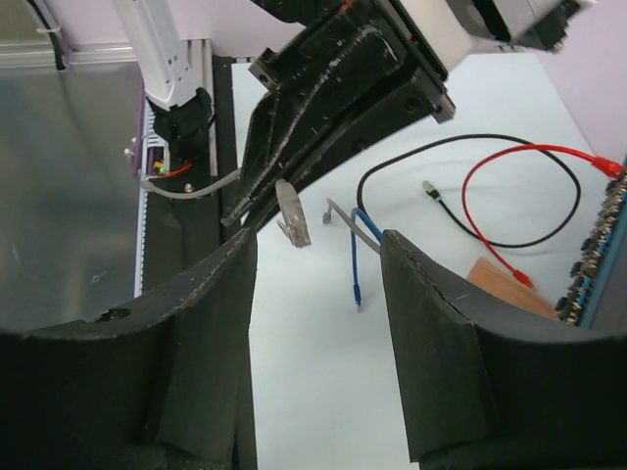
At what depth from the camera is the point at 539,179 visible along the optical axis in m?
0.722

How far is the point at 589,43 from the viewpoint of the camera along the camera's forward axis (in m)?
0.725

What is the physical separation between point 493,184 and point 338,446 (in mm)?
529

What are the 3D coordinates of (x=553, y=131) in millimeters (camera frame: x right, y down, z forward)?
(476, -214, 768)

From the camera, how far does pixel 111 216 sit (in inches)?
26.88

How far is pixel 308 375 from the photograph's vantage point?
547 millimetres

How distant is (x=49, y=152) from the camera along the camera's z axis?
76.5 centimetres

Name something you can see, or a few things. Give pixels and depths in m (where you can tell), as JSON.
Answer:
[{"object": "red lead", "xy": [534, 147]}, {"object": "thin blue lead", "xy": [355, 259], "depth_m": 0.655}]

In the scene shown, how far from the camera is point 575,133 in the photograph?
76.6 cm

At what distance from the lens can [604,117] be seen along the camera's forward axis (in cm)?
70.8

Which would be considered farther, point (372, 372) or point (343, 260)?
point (343, 260)

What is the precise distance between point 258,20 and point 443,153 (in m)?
0.435

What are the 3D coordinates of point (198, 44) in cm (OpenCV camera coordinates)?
(-23.4, -37.8, 74.4)

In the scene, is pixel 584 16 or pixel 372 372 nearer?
pixel 372 372

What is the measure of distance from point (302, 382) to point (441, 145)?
0.514m

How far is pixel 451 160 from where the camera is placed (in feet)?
2.419

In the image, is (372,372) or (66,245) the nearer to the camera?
(372,372)

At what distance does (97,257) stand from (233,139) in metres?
0.305
